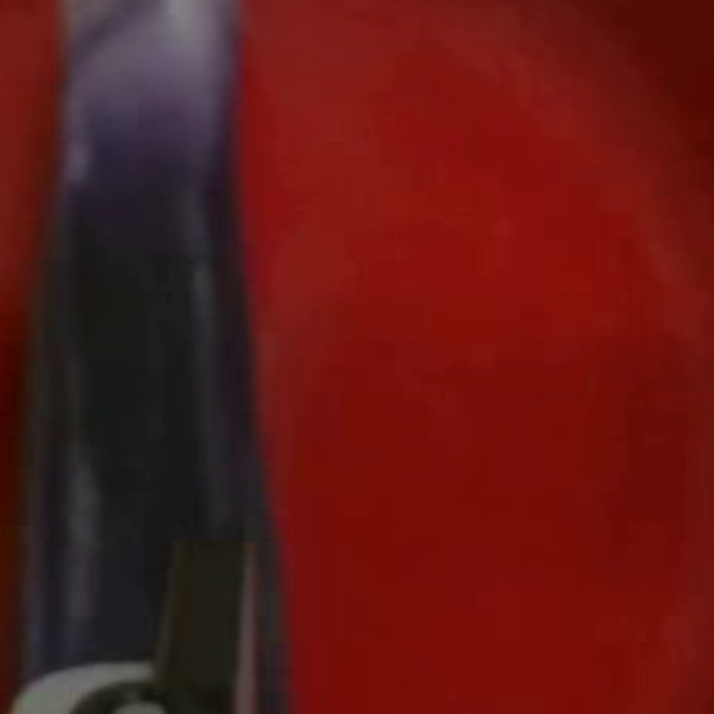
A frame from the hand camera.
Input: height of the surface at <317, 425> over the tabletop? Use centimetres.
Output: 0 cm
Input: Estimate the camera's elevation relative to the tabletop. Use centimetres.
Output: 30 cm
